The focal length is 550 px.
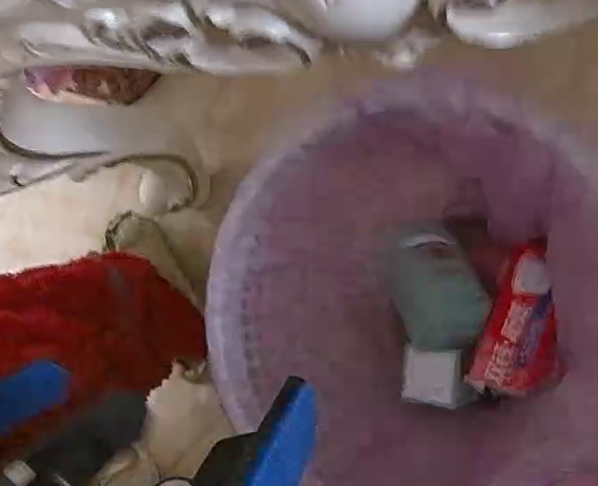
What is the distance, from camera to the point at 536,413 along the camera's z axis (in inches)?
11.84

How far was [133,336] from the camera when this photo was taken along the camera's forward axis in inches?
18.52

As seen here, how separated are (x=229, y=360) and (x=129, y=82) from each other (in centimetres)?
49.7

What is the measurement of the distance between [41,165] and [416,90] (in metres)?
0.33

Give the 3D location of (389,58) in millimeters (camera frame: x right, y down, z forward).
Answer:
(37, -82, 229)

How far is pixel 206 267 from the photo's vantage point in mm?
644

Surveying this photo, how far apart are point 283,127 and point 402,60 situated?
14.94 inches

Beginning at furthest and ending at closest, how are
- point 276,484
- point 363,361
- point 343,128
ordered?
point 363,361 > point 343,128 > point 276,484

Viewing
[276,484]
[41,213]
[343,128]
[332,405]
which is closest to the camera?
[276,484]

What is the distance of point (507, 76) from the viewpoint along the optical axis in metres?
0.47

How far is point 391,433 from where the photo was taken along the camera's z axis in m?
0.36

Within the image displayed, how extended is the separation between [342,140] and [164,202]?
0.34 metres

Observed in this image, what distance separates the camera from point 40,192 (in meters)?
0.87

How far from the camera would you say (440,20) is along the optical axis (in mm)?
186

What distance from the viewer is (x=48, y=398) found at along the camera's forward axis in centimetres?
19.5

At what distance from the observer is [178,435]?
659 mm

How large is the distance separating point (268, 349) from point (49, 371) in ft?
0.56

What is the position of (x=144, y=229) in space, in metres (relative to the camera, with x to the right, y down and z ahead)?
(-0.191, -0.016, 0.645)

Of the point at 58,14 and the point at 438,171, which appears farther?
the point at 438,171

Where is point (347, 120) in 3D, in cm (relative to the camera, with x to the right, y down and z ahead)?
(2.5, -6.6, 29.1)

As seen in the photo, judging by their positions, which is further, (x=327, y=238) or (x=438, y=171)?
(x=327, y=238)

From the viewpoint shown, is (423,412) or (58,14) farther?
(423,412)

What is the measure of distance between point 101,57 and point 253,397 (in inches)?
8.40
